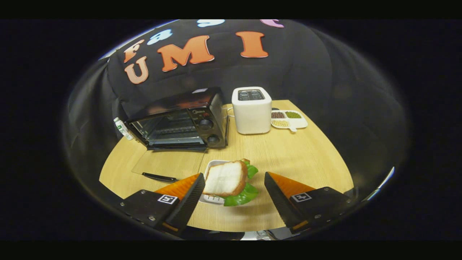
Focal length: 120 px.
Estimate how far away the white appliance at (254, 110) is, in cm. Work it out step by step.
True size ≈ 11.6 cm
Endpoints: (233, 110), (271, 110)
Size in pixels = 271 - 233 = 38 px
Distance from the camera = focal length * true size / size in pixels = 120 * 11.6 / 38 = 36.6 cm
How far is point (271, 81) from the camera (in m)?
0.682
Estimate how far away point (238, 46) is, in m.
0.519
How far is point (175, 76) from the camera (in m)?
0.671
